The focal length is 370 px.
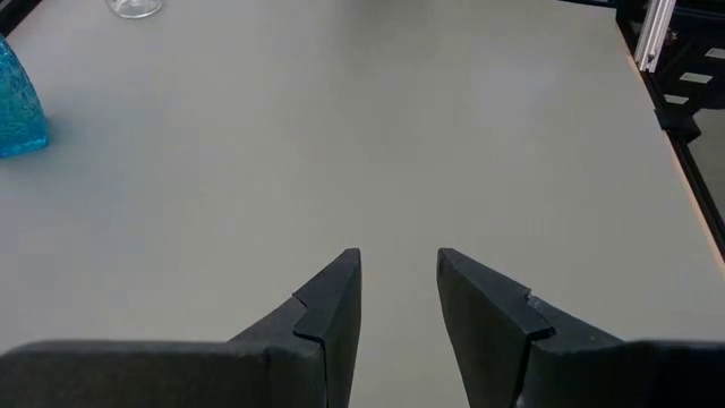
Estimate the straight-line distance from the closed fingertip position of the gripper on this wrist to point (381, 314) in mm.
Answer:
168

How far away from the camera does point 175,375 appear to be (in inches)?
1.38

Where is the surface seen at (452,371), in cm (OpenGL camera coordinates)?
(6.0, -11.3, -25.2)

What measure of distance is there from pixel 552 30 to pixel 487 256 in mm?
355

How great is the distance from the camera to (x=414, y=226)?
0.308 meters

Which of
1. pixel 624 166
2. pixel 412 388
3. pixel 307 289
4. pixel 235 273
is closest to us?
pixel 307 289

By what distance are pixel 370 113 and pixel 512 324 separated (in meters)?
0.326

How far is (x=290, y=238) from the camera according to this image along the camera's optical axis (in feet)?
0.954

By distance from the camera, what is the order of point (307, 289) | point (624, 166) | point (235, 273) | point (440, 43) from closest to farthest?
point (307, 289), point (235, 273), point (624, 166), point (440, 43)

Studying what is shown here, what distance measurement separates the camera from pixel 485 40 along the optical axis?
0.449 metres

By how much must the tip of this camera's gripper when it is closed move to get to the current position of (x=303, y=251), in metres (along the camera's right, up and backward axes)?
(-0.059, -0.015, -0.177)

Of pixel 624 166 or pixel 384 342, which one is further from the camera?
pixel 624 166

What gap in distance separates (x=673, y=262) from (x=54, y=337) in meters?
0.478

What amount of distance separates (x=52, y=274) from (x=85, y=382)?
29.9 centimetres

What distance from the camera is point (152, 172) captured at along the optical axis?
31.0 cm

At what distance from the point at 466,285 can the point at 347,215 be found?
0.748 ft

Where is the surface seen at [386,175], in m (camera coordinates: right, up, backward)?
(0.019, 0.029, -0.332)

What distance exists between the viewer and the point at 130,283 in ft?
0.856

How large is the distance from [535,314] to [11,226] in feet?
1.193

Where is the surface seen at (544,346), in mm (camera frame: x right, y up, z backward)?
(27, -21, -55)

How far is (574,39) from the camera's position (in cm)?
47.0

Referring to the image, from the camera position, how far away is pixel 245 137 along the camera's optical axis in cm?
33.9

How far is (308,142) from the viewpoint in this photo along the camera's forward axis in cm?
34.2

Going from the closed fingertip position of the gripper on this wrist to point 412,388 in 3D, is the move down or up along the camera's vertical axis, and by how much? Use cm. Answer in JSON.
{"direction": "down", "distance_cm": 10.2}

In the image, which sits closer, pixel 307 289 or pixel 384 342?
pixel 307 289

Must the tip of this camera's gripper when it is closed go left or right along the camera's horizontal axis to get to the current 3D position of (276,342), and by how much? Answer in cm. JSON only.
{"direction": "left", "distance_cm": 2.4}

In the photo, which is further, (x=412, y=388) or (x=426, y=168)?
(x=426, y=168)
